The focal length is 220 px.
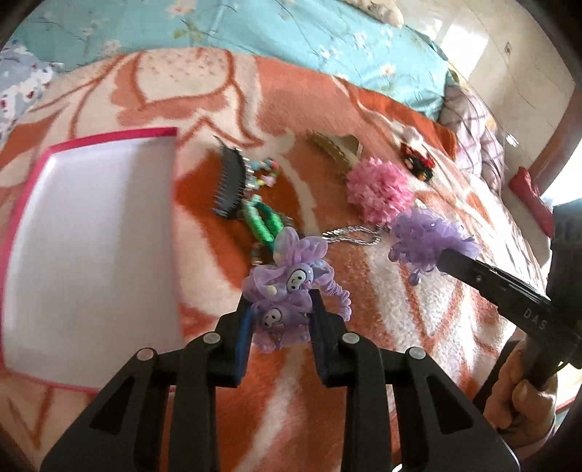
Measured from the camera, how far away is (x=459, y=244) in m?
0.131

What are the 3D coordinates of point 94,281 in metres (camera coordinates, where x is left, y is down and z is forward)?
(0.166, 0.039, 0.146)

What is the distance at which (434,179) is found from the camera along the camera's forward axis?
39.8 cm

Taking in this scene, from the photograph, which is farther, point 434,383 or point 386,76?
point 386,76

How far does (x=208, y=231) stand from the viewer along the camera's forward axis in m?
0.220

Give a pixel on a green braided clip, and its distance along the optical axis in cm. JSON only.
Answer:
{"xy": [261, 226], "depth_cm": 22.8}

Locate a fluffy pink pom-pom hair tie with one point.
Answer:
[378,193]

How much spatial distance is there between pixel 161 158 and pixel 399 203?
305mm

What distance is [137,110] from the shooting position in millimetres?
268

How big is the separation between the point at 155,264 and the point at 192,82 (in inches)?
14.18

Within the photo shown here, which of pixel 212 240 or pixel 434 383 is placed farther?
pixel 212 240

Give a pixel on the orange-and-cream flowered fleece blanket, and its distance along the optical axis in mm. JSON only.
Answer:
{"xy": [418, 326], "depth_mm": 190}

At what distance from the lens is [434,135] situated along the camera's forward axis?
0.568m

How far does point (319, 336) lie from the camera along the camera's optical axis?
0.280ft

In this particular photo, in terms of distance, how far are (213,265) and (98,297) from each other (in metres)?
0.116

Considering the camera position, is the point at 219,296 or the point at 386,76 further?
the point at 386,76

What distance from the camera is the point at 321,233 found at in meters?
0.257

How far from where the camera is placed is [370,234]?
10.39 inches

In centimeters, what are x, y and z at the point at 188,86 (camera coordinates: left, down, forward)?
(17.0, -28.3, 32.5)

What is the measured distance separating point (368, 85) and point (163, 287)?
70.1cm
